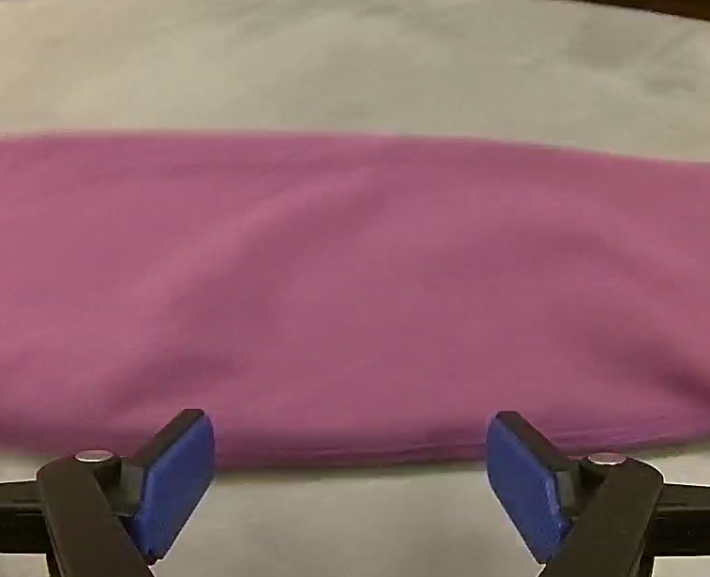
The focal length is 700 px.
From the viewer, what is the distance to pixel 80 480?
0.089 m

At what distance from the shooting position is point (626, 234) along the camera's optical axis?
0.241 meters

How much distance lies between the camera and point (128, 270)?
0.782 feet

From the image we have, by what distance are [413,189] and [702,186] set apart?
0.119 meters

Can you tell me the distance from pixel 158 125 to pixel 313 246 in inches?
4.43

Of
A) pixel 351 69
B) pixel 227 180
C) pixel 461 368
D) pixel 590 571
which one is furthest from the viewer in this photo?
pixel 351 69

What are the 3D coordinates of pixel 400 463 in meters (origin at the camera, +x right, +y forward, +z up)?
(0.013, 0.192, -0.049)

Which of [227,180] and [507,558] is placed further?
[227,180]

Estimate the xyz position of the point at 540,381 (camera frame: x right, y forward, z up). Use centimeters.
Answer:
(5.5, 20.1, -2.7)

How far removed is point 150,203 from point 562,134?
0.171 meters

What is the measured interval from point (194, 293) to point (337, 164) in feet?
0.261

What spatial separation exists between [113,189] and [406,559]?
0.182m

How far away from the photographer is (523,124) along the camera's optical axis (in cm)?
28.8

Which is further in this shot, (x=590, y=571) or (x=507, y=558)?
(x=507, y=558)

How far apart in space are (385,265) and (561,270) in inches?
2.36

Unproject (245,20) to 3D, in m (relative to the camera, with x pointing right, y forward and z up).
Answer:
(-0.060, 0.361, 0.147)

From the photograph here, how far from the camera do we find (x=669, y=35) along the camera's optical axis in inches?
13.30

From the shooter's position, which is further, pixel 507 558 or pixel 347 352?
pixel 347 352

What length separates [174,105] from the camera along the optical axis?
312 millimetres

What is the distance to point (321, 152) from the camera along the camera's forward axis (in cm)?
27.5

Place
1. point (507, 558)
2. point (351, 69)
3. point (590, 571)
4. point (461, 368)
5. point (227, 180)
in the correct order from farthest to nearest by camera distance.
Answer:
point (351, 69) → point (227, 180) → point (461, 368) → point (507, 558) → point (590, 571)

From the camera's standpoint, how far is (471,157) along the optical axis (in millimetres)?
269

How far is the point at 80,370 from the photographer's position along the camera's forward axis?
0.691 feet
